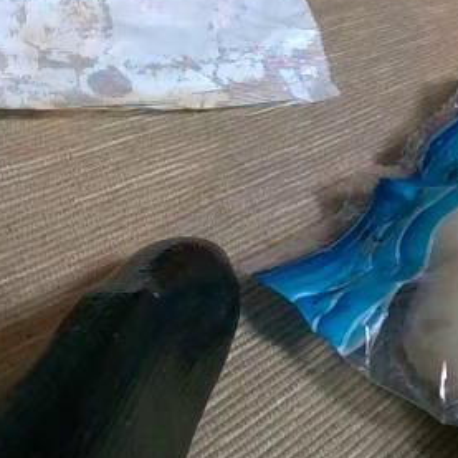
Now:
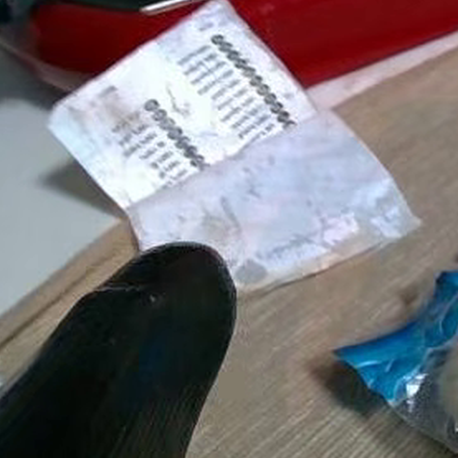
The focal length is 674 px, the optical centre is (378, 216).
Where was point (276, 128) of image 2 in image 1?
out of view
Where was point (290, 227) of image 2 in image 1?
[177, 45]
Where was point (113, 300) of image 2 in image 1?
on the gripper
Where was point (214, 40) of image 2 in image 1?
out of view
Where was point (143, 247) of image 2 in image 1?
out of view
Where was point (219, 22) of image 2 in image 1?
out of view
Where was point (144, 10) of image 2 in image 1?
out of view
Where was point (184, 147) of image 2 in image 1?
out of view
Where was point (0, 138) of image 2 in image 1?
out of view
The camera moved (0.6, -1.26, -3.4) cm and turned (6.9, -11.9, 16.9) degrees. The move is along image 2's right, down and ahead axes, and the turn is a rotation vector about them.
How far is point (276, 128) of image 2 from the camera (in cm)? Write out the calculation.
Match in image 1: out of view, so can't triangulate
Estimated depth ~ 22.9 cm
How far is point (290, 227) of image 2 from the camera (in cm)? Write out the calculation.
Match in image 1: (177, 45)
Lens distortion: small
Corrected for the turn = (177, 45) rotated by (-6.9, 11.9, -16.9) degrees = (297, 175)
Parallax in y = 175 - 227 = -52 px
Pixels from centre = 175 - 216 = -41 px
Depth = (focal length * move down - pixels from centre * move ahead) / parallax = (674 * (-1.26) - (-41) * (-3.4)) / (-52) = (-849.24 - 139.4) / (-52) = -988.64 / (-52) = 19.0 cm
